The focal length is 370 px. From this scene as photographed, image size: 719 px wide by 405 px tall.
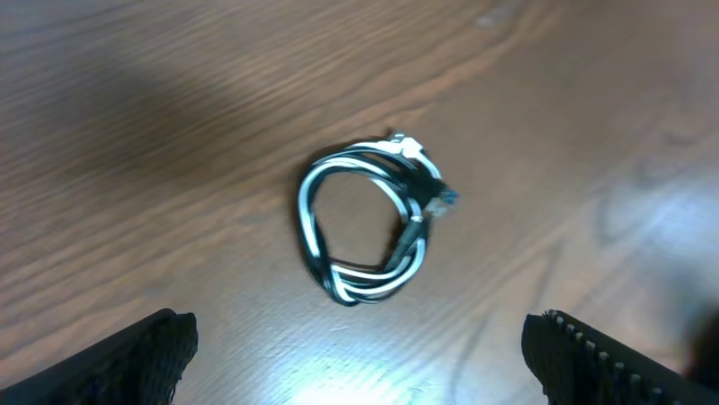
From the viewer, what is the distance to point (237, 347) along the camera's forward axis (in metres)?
0.263

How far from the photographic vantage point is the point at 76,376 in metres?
0.061

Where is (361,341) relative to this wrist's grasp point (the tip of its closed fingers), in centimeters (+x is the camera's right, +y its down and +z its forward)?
(0.0, 7.6, 19.3)

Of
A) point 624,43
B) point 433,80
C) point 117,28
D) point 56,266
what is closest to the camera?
point 56,266

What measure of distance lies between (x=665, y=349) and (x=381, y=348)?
12.23 inches

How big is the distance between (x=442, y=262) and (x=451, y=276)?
1.4 cm

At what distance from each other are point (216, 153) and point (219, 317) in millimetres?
123

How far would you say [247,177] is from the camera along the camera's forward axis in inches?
11.28

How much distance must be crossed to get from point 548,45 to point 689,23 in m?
0.244

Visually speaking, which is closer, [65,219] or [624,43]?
[65,219]

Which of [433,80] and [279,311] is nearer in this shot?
[279,311]

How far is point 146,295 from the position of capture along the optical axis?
0.253m

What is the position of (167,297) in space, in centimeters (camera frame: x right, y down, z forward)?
(-13.8, 6.7, 25.7)

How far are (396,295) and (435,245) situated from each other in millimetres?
56

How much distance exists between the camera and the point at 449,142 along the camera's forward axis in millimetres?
344

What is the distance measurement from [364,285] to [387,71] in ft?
0.639

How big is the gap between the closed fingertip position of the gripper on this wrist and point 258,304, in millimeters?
198

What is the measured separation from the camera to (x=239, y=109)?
29.4cm

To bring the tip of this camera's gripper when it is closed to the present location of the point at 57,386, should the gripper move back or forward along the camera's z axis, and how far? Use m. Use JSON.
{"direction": "back", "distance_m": 0.037}

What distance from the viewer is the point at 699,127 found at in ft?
1.467

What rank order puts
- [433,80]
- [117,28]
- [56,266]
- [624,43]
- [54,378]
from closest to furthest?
1. [54,378]
2. [56,266]
3. [117,28]
4. [433,80]
5. [624,43]

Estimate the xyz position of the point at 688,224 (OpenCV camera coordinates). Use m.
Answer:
(0.372, 0.025, 0.413)

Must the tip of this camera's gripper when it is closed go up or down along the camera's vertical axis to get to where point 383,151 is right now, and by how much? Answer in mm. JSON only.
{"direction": "up", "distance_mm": 77}

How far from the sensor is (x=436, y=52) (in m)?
0.357

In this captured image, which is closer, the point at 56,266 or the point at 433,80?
the point at 56,266

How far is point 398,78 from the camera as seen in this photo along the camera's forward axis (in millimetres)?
340

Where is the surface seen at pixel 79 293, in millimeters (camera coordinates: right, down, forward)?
(-190, 61, 242)
